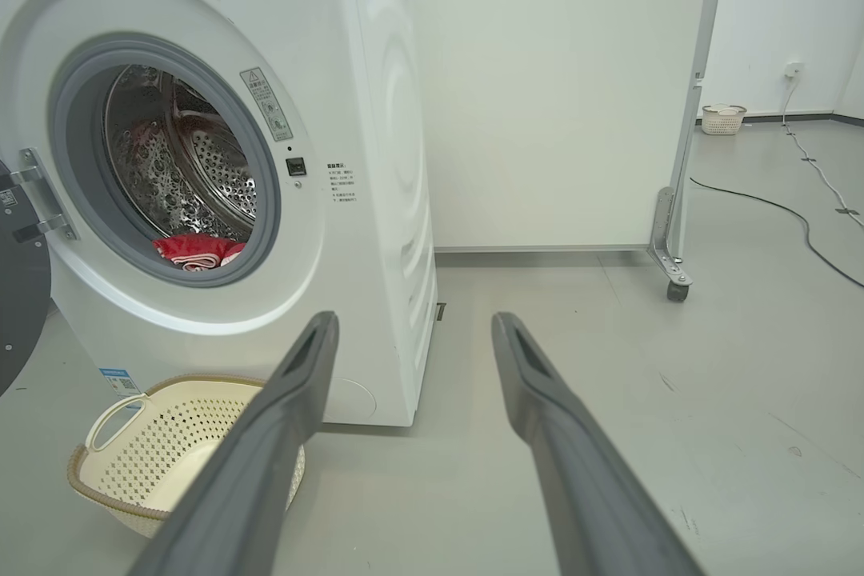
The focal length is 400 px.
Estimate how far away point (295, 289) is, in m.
0.578
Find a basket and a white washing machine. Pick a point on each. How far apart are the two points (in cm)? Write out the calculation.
Basket: pixel (131, 474), depth ≈ 61.0 cm
White washing machine: pixel (134, 157), depth ≈ 63.7 cm
Difference in the image plane ≈ 50.5 cm
Depth difference = 63.7 − 61.0 = 2.7 cm
Straight-line distance = √(difference in the image plane² + depth difference²) = √(50.5² + 2.7²) = 50.6 cm
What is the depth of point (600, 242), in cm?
108.4
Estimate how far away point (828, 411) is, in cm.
65.4
